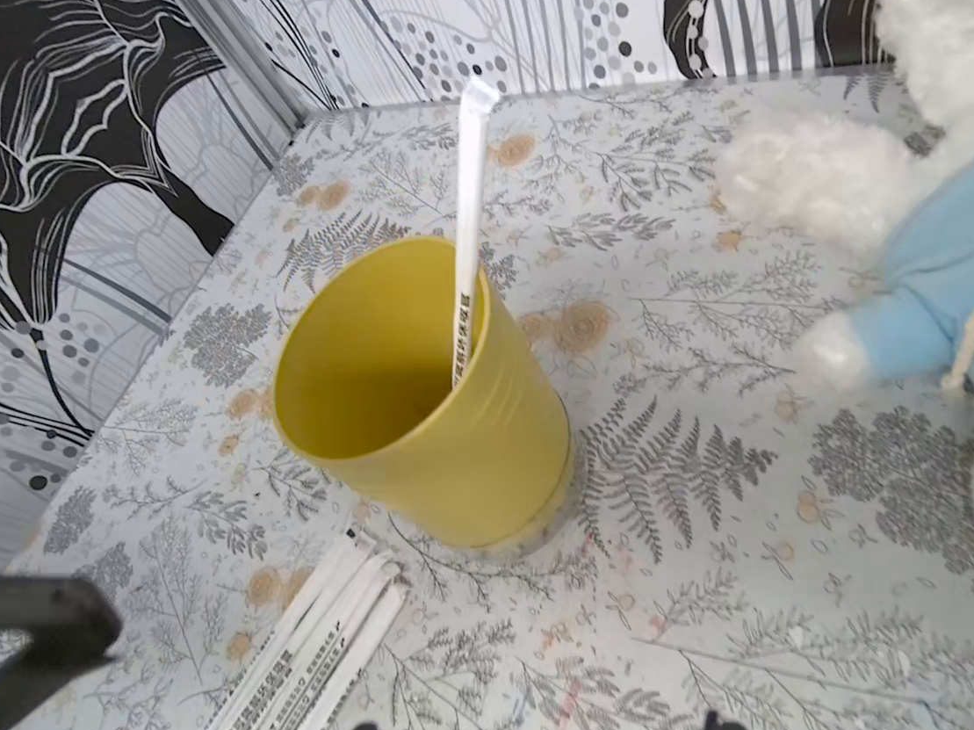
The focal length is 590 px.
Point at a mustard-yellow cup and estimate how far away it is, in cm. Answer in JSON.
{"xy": [442, 430], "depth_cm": 24.2}
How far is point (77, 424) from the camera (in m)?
0.655
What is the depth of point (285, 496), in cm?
46.3
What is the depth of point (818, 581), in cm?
30.1
